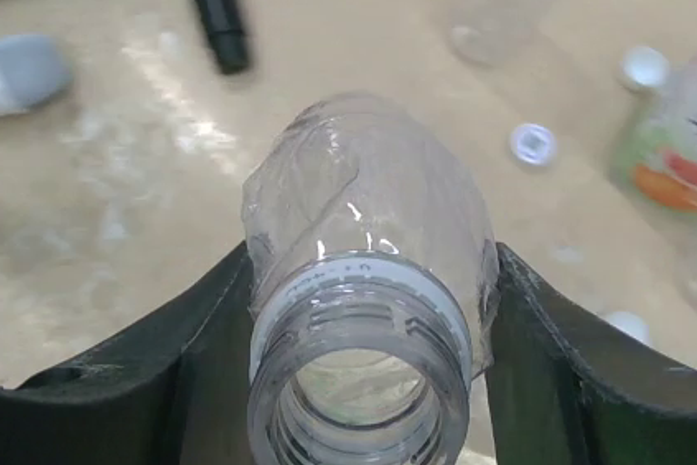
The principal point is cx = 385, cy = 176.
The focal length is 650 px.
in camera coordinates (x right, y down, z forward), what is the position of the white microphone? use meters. (-0.227, -0.062, 0.390)
